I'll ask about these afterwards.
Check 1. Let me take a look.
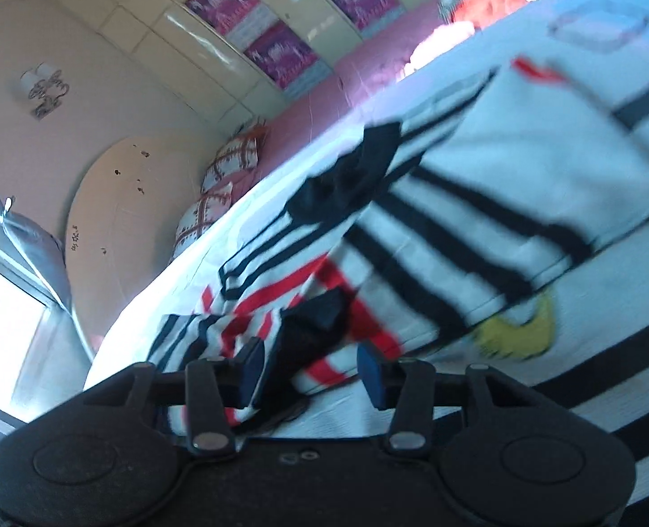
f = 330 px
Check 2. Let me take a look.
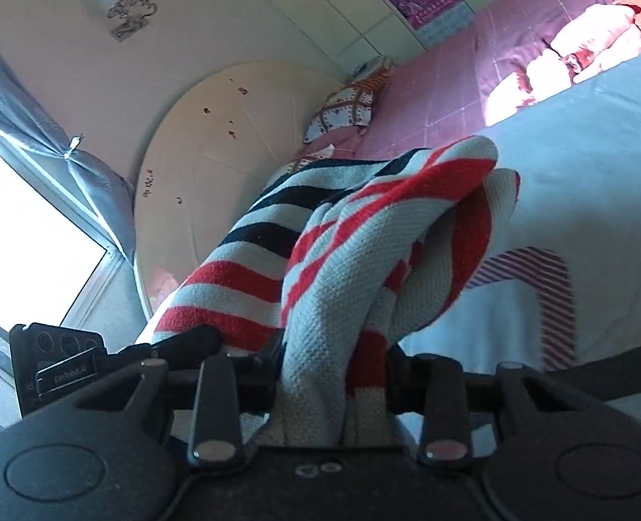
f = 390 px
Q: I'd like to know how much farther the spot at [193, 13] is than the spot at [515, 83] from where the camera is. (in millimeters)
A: 942 mm
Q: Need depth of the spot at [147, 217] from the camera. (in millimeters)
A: 1362 mm
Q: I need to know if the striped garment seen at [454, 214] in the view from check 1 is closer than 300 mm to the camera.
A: yes
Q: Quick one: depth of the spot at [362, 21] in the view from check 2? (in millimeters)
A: 2207 mm
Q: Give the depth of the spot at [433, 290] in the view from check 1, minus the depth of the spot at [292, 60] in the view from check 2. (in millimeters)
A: -2028 mm
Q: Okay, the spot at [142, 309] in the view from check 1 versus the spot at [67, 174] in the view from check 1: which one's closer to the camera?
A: the spot at [142, 309] in the view from check 1
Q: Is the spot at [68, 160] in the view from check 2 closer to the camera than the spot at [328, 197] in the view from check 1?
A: no
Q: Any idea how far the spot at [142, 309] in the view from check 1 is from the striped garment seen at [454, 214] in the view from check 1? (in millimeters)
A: 614 mm
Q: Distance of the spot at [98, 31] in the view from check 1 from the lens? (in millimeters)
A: 1688 mm
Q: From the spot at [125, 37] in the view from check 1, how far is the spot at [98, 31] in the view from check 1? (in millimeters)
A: 278 mm
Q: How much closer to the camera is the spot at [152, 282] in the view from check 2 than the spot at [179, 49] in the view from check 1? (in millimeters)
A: 640 mm
